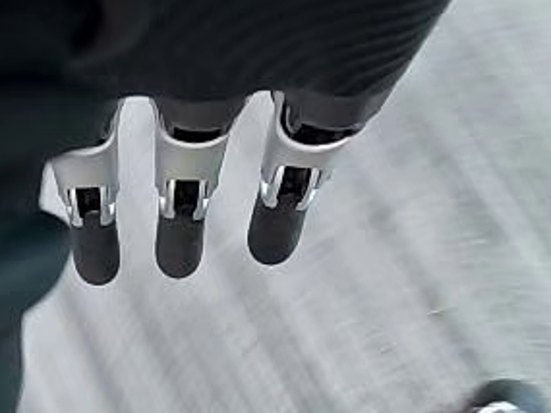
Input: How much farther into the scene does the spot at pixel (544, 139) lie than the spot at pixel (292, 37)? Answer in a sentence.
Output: With the spot at pixel (292, 37) set to zero depth, the spot at pixel (544, 139) sits at 50.7cm.
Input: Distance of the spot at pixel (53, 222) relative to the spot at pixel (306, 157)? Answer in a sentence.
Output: The vector from the spot at pixel (306, 157) to the spot at pixel (53, 222) has a length of 8.9cm.
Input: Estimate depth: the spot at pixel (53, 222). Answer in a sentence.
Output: The spot at pixel (53, 222) is at a depth of 6.4cm.
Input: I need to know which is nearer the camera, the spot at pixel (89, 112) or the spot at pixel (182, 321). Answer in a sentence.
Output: The spot at pixel (89, 112) and the spot at pixel (182, 321) differ in depth, and the closer of them is the spot at pixel (89, 112).
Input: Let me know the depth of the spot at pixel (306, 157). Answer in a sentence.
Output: Relative to the camera, the spot at pixel (306, 157) sits at a depth of 14.6cm.
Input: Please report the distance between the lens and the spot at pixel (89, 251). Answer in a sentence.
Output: The camera sees the spot at pixel (89, 251) at a depth of 16.3cm.
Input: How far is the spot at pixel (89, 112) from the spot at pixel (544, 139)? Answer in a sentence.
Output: As the crow flies, the spot at pixel (89, 112) to the spot at pixel (544, 139) is 58.1cm.
